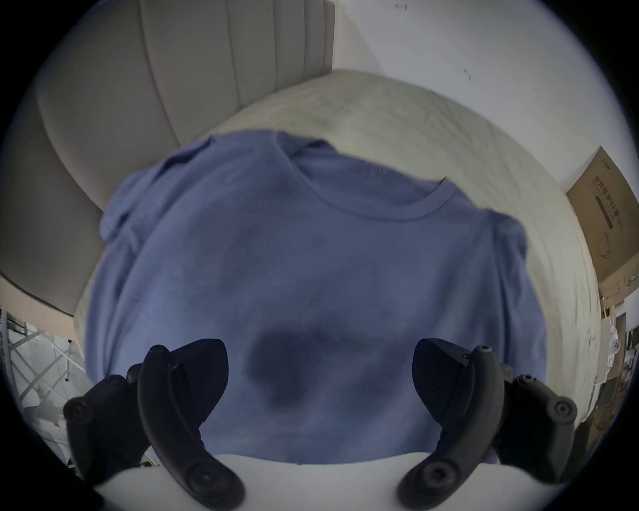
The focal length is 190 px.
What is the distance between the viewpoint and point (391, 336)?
11.4 centimetres

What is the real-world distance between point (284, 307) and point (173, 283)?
0.09 meters

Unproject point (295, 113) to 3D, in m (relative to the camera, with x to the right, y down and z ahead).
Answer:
(-0.040, -0.231, 0.247)

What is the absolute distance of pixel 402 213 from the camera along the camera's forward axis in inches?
5.86

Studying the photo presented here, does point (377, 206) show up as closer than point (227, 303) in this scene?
No

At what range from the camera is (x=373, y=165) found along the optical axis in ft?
0.56

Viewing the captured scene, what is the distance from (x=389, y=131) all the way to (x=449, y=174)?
0.11 m

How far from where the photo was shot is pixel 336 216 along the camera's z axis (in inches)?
5.72

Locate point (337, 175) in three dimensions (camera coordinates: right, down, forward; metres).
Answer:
(0.017, -0.075, 0.164)

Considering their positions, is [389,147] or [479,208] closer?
[479,208]

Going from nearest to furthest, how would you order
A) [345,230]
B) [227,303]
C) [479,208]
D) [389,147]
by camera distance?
[227,303], [345,230], [479,208], [389,147]

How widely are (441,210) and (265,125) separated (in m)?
0.26

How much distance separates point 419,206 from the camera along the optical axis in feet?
0.50

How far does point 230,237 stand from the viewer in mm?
134

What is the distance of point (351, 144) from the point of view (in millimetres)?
202

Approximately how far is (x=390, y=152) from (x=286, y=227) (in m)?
0.17

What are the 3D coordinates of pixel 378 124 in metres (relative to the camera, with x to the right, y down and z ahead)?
(0.089, -0.200, 0.233)

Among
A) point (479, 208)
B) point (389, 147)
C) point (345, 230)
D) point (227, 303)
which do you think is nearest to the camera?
point (227, 303)

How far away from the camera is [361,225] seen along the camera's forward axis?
144mm

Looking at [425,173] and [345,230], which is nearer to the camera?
[345,230]

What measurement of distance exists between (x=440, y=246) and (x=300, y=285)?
120mm

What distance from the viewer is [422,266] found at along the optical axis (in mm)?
132

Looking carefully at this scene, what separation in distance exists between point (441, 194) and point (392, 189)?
6.2 centimetres
